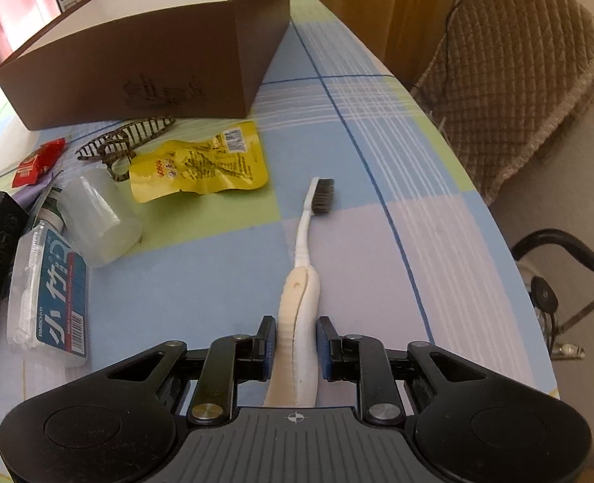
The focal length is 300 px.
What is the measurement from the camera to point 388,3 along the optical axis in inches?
23.31

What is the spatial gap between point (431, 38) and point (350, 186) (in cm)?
83.9

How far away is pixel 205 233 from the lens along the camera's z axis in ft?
0.676

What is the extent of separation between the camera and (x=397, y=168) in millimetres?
235

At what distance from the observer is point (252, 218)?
0.697 ft

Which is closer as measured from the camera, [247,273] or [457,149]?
[247,273]

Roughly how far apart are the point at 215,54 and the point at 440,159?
0.210m

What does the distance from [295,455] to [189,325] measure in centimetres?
14.7

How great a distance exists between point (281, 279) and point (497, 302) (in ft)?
0.506

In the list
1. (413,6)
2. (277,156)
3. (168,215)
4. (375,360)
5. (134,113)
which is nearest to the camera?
(375,360)

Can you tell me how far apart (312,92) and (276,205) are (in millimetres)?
147

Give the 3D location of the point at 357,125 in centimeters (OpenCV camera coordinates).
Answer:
(5.6, -10.7, 26.1)

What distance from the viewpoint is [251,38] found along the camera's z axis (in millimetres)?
221

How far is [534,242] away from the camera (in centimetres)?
27.3

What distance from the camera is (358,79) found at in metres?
0.300

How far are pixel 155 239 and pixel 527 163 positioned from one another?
2.576 ft

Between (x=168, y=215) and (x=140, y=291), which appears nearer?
(x=140, y=291)

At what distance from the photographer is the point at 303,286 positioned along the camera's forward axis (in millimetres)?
157

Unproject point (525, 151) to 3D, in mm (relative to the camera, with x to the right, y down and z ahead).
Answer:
(479, -194, 480)

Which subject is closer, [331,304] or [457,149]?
[331,304]

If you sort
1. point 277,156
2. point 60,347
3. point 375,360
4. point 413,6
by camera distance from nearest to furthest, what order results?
1. point 375,360
2. point 60,347
3. point 277,156
4. point 413,6

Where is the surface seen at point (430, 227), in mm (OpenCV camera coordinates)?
(98, -11, 207)

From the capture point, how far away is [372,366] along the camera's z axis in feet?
0.248
